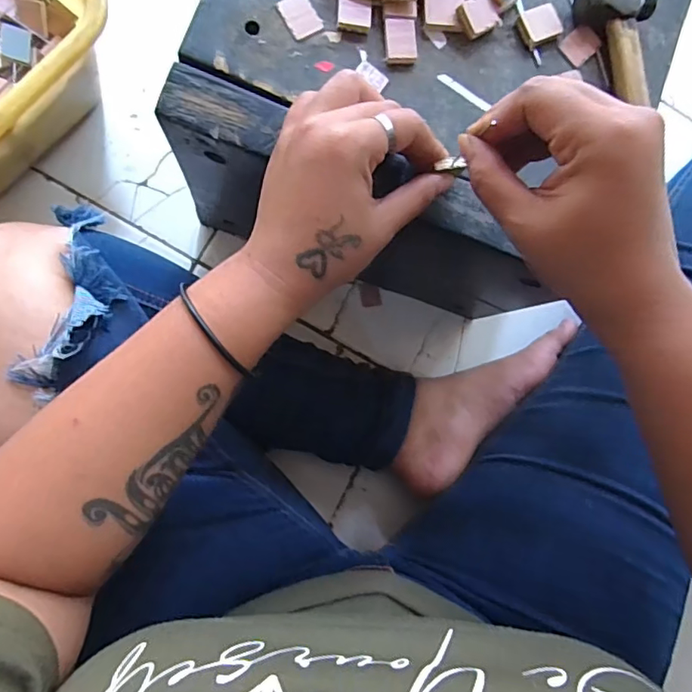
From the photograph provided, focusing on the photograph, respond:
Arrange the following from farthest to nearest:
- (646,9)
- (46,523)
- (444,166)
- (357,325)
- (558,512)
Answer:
(357,325), (558,512), (646,9), (444,166), (46,523)

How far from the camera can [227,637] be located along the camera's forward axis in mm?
201

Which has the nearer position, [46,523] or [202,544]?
[46,523]

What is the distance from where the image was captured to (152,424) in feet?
0.80

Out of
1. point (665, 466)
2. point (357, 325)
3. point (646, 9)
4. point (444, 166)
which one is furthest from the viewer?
point (357, 325)

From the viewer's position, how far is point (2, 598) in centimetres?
21.3

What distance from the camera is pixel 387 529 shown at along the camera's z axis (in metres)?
0.49

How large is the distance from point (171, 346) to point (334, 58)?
7.55 inches

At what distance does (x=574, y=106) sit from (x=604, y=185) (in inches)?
1.28

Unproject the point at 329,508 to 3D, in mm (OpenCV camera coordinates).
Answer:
(-16, 153, 498)

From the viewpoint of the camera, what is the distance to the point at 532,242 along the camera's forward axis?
231mm

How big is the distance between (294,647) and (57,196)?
447 millimetres

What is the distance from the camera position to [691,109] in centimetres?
60.9

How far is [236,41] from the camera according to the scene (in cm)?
29.4

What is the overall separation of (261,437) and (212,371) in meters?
0.21

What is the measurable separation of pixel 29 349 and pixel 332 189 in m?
0.20

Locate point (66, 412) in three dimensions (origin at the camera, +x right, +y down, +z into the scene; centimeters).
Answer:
(-13.1, 3.1, 24.6)

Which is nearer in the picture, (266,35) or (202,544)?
(266,35)

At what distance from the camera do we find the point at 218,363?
0.839 ft

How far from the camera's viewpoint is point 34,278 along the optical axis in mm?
325

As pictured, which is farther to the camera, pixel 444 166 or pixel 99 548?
pixel 444 166

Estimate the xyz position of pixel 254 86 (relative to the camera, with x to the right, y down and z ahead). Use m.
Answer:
(-0.052, -0.146, 0.295)

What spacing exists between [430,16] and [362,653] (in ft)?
1.08
